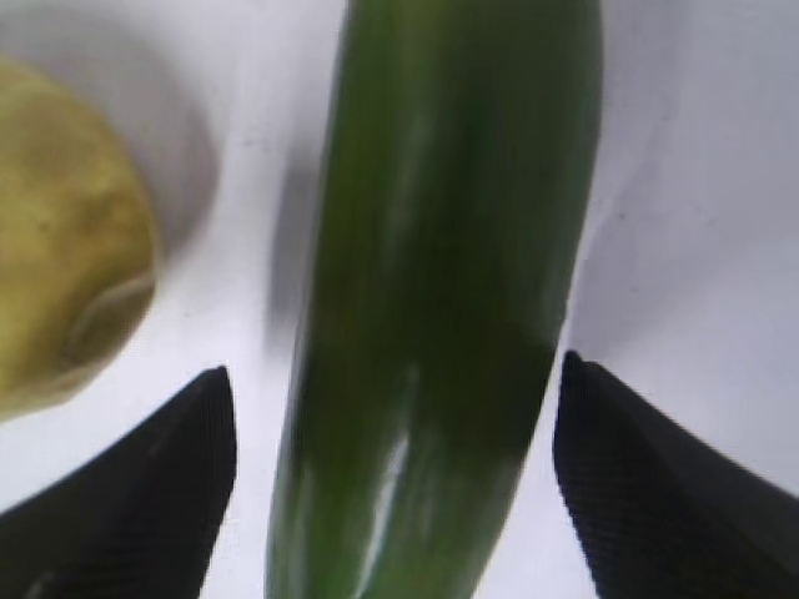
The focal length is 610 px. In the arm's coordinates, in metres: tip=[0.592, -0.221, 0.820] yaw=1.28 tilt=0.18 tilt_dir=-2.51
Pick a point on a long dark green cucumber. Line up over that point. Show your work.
Long dark green cucumber: pixel (438, 275)
Where the gripper would land: (396, 405)
Error right in the picture: about 0.008 m
Error up in the picture: about 0.033 m
Picture right, in the arm's axes = (cos(yaw), sin(yaw)) = (cos(1.28), sin(1.28)) = (0.287, 0.958)
Picture up, in the arm's axes = (-sin(yaw), cos(yaw)) = (-0.958, 0.287)
Move = error right * picture right + error up * picture up = 0.008 * (0.287, 0.958) + 0.033 * (-0.958, 0.287) = (-0.029, 0.017) m
Goal = tip + move = (0.592, -0.221) + (-0.029, 0.017) = (0.563, -0.204) m
Length of the move = sqrt((-0.029)^2 + 0.017^2) = 0.034 m
Lined up before the move (within 0.02 m)? 0.034 >= 0.02, so no
